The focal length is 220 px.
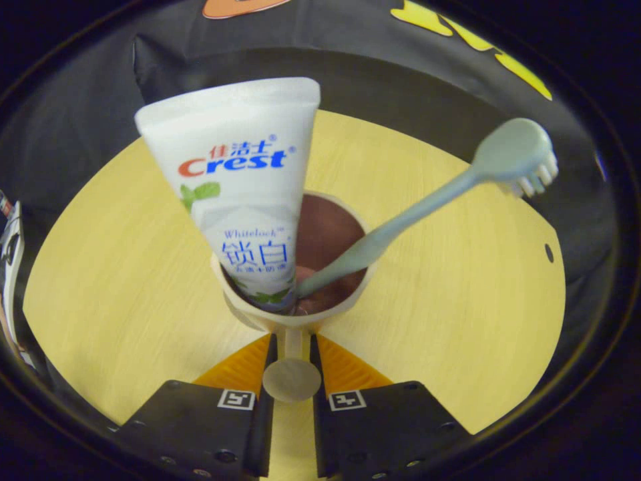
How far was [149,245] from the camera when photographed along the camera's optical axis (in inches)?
10.54

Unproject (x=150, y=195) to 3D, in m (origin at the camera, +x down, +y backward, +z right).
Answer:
(-0.115, -0.342, -0.358)

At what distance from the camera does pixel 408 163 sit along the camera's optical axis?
418mm

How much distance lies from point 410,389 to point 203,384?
9.5 centimetres

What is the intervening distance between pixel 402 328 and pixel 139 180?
2.020ft

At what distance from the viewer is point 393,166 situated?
0.407m

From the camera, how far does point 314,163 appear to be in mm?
394

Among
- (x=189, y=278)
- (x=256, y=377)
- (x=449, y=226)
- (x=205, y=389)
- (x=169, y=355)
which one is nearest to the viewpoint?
(x=205, y=389)

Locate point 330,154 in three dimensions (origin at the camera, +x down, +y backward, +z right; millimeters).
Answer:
(-200, -410, 24)

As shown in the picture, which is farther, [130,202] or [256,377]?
[130,202]

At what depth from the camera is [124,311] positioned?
7.61 inches

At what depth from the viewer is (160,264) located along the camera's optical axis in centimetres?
24.8

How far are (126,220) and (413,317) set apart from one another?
529mm

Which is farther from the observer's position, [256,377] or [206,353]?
[206,353]

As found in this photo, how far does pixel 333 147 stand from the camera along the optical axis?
1.376ft

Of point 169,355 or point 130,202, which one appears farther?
point 130,202

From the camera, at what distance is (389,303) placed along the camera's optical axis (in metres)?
0.230

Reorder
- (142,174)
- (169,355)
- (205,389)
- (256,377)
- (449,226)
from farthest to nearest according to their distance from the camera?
(142,174)
(449,226)
(169,355)
(256,377)
(205,389)

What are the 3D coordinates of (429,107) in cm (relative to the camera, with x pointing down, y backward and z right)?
(-34.3, -34.9, 26.1)

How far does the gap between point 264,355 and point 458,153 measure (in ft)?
2.170

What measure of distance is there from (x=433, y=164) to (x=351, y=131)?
210 millimetres

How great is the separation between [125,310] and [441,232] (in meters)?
0.498

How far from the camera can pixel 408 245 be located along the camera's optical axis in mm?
280
